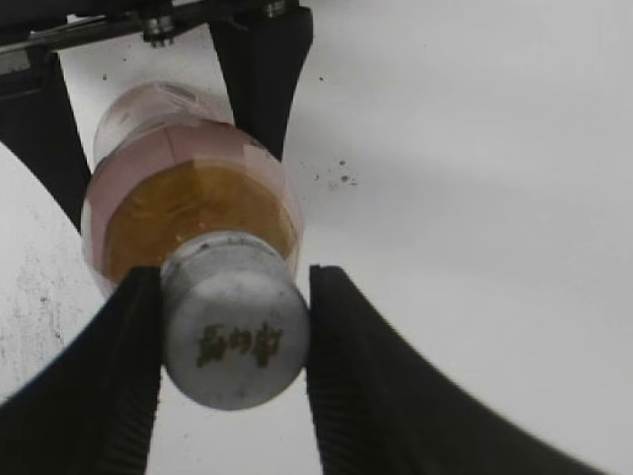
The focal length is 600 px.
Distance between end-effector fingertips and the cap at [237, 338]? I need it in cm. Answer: approximately 0.8 centimetres
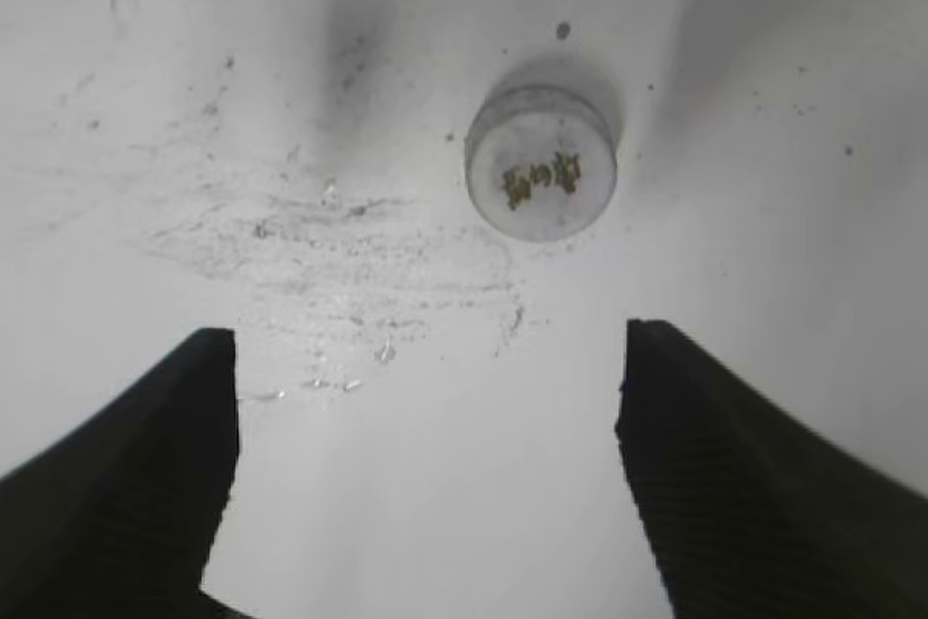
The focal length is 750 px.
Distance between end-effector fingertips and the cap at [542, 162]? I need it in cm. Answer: approximately 4.8 centimetres
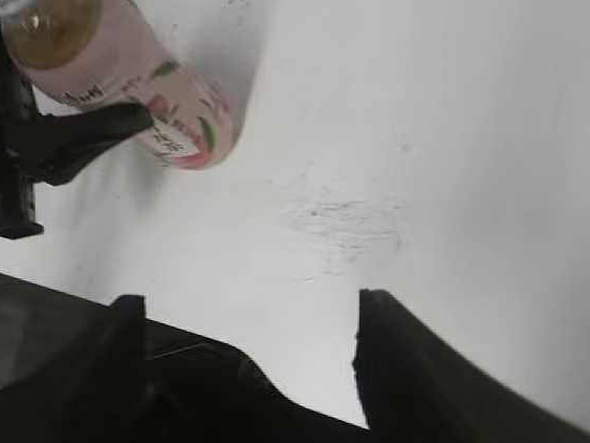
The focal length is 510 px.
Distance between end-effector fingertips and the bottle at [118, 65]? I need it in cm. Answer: approximately 17.3 centimetres
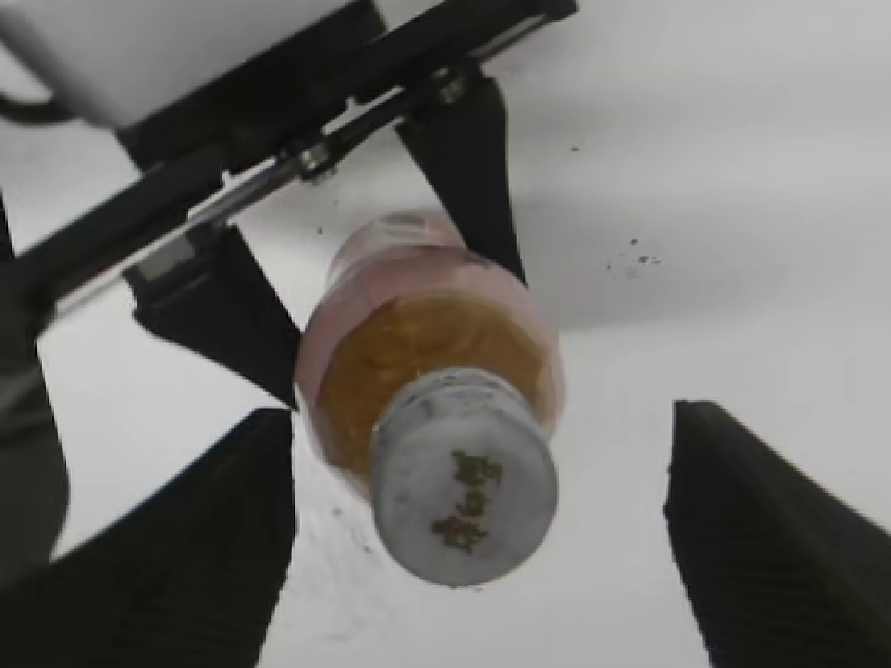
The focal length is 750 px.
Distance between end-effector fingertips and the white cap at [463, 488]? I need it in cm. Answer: approximately 0.6 centimetres
